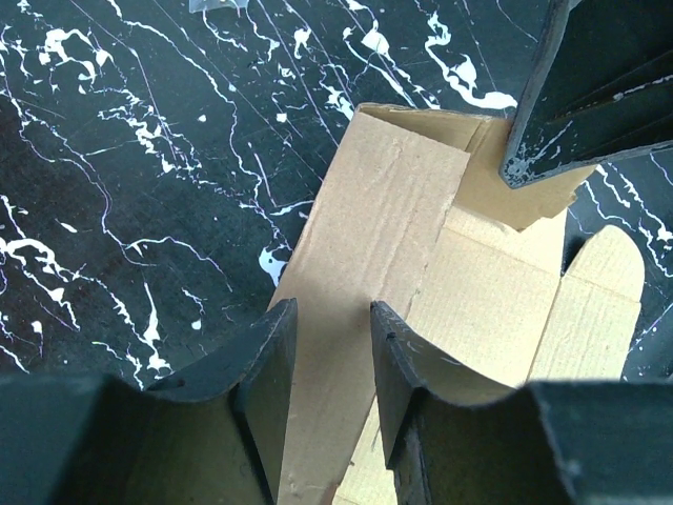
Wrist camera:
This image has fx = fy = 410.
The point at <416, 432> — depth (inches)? Looks like 2.9 in.
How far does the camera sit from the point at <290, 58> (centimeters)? Its depth is about 26.0 cm.
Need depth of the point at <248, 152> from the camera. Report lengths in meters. The depth is 0.252 m.
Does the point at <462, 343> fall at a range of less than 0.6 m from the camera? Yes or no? yes
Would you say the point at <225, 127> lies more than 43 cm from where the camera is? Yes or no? no
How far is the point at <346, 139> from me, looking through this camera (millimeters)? It's 165 mm away.
